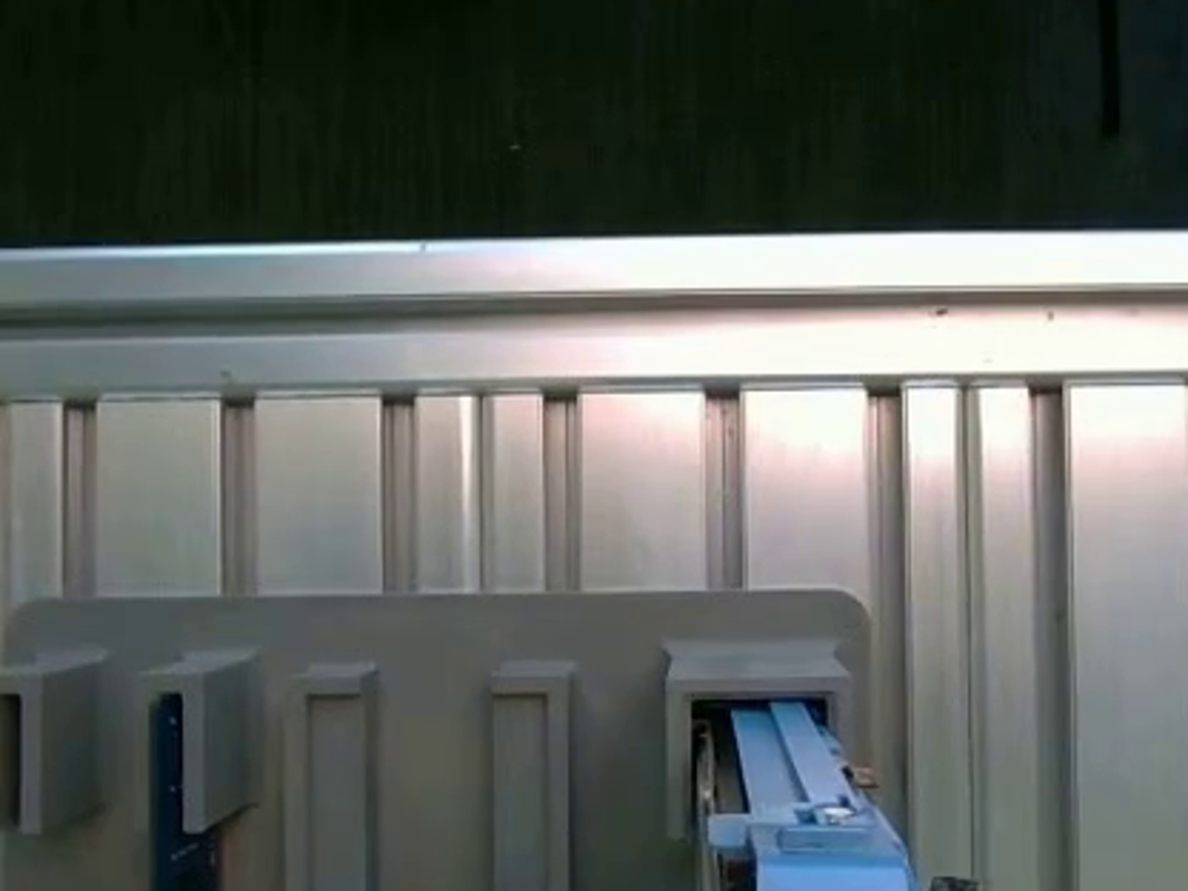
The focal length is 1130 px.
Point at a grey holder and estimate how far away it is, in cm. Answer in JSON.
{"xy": [49, 763], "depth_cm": 24.6}
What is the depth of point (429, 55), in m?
1.078
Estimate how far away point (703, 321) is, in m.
0.277
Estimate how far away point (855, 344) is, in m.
0.277
